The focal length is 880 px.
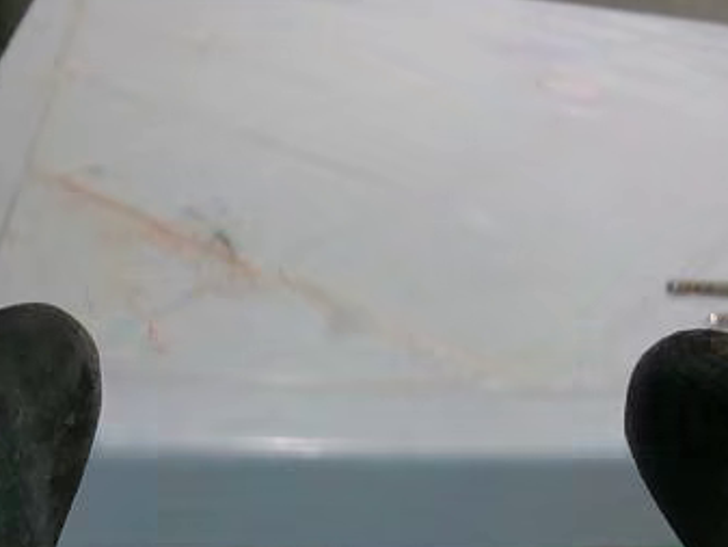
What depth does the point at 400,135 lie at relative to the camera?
50.2 centimetres

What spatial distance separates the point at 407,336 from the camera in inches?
12.15

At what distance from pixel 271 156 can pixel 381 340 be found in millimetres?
165

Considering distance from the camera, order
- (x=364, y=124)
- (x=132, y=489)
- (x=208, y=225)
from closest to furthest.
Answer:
(x=132, y=489) < (x=208, y=225) < (x=364, y=124)

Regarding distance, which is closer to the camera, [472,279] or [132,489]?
[132,489]

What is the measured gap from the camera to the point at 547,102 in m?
0.620

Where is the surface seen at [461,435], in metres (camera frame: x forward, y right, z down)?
(0.264, 0.029, 0.048)

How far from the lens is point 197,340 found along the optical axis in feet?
0.921

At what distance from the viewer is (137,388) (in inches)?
9.96

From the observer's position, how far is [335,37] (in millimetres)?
690

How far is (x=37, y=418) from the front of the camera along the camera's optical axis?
8.1cm

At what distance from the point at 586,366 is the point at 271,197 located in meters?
0.158

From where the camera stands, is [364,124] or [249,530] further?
[364,124]

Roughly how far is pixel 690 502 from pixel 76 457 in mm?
65

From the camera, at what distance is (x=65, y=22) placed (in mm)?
595

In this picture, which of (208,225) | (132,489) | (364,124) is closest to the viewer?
(132,489)

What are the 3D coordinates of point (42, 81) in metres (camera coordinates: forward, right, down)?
(0.481, -0.180, -0.108)

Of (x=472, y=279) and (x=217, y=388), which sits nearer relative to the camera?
(x=217, y=388)

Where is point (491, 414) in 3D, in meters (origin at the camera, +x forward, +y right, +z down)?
(0.277, 0.040, 0.044)

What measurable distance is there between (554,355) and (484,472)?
2.84 inches

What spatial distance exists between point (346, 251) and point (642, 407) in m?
0.260

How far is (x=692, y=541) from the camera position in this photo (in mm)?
93

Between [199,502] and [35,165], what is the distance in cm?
20.5
